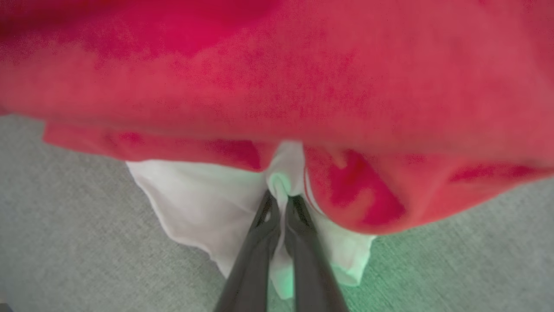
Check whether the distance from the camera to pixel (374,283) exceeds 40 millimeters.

yep

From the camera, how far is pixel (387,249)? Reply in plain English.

Relative to the camera, pixel (387,249) sits at a depth of 95 millimeters.

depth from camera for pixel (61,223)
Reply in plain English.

From the lens, pixel (61,223) is about 93 millimeters away.

